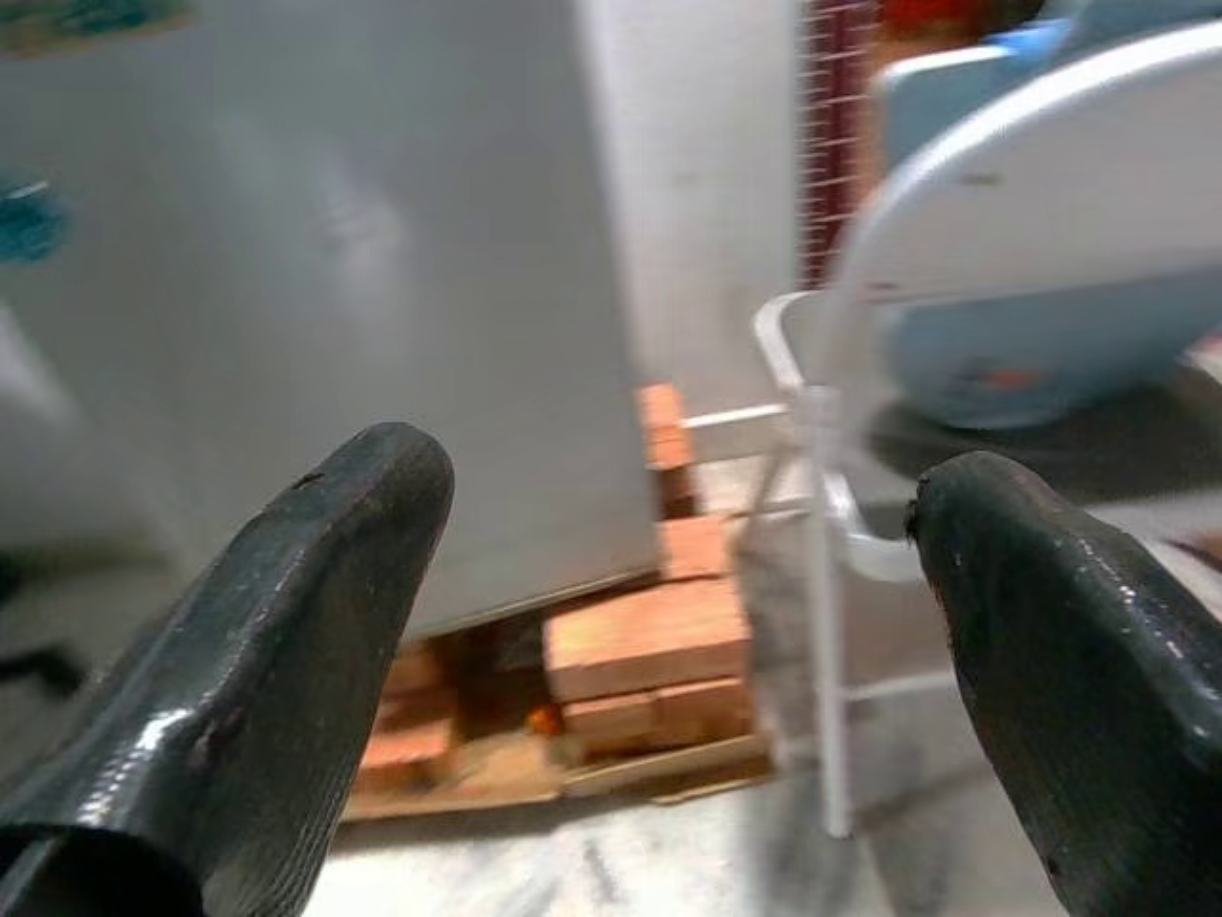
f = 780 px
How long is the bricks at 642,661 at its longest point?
close to 21.1 cm

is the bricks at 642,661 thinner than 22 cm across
yes

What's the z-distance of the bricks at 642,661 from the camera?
80.8 cm or so.

